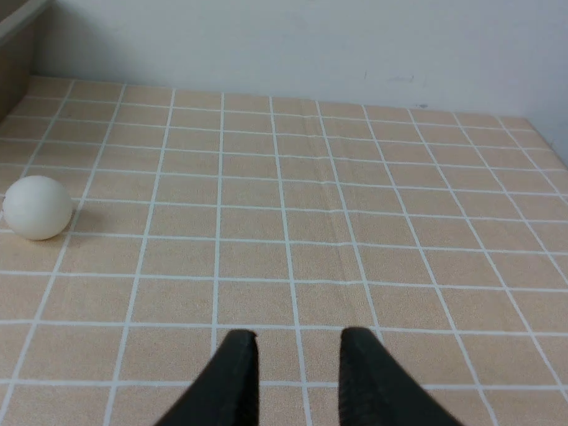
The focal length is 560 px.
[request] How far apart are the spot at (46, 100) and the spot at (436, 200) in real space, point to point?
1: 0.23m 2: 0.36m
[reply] 2: 0.36m
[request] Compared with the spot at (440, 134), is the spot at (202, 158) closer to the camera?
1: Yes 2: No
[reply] 1: Yes
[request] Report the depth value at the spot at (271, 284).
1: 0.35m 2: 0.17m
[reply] 1: 0.35m
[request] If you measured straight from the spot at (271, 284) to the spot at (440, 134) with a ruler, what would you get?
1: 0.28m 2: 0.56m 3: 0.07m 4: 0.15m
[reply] 1: 0.28m
